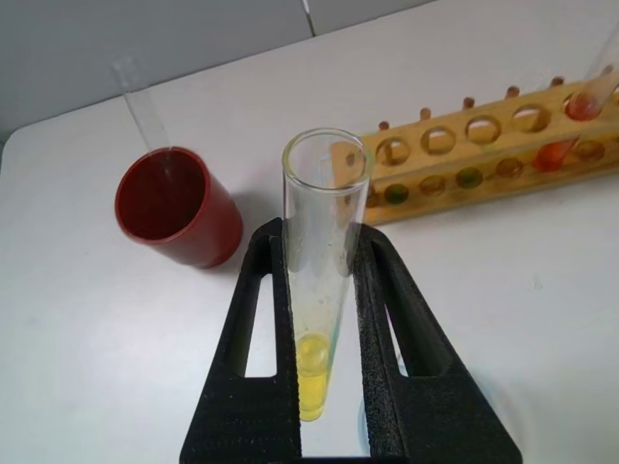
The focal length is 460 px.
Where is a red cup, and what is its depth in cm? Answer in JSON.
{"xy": [177, 213], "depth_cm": 42.9}
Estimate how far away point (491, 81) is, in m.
0.407
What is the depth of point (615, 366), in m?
0.313
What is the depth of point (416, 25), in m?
0.447
